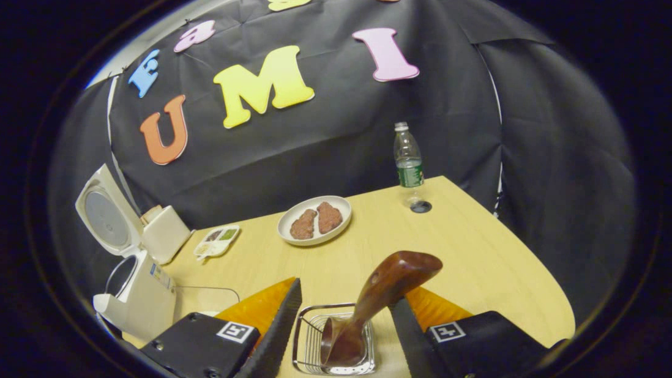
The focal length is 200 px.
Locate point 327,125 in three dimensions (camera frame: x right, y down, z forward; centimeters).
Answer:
(-2.9, -24.7, 63.6)

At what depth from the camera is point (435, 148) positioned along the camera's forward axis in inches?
25.71

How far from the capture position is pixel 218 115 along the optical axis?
617 mm

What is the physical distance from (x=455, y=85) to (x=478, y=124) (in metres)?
0.20

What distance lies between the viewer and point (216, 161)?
66.7 cm

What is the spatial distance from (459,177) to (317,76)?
2.277 feet

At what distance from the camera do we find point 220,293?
1.047ft

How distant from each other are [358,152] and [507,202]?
0.76m

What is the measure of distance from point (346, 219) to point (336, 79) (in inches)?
20.98

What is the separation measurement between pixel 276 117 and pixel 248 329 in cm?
69.3

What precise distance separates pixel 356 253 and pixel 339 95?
0.56m

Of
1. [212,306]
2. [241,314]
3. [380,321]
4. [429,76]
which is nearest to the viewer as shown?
[241,314]

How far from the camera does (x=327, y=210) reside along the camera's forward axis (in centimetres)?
53.3

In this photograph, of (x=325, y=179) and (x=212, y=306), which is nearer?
(x=212, y=306)

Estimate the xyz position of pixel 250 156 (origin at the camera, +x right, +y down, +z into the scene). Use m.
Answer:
(-0.316, -0.141, 0.668)

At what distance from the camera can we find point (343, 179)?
697mm

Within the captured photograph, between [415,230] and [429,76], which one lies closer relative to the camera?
[415,230]

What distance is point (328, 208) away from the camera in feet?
1.76

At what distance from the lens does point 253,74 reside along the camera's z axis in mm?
577

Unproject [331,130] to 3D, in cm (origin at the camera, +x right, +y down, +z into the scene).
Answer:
(-1.6, -22.5, 64.1)

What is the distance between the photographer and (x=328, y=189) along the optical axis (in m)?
0.71

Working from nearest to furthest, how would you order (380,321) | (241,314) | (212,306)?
(241,314) → (380,321) → (212,306)

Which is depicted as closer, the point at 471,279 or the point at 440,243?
the point at 471,279
